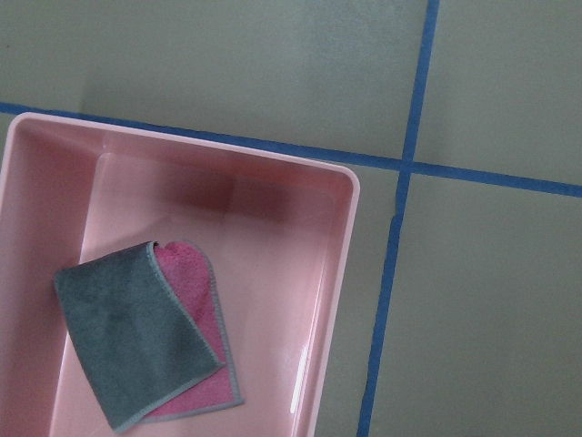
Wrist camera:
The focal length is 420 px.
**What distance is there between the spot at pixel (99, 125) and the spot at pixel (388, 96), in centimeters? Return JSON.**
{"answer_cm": 24.0}

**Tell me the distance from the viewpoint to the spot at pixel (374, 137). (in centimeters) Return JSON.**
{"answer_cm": 37.7}

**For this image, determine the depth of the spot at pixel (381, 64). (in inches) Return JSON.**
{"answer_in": 14.8}

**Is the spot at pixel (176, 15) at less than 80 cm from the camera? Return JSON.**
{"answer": true}

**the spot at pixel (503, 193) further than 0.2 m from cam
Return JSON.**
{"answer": true}

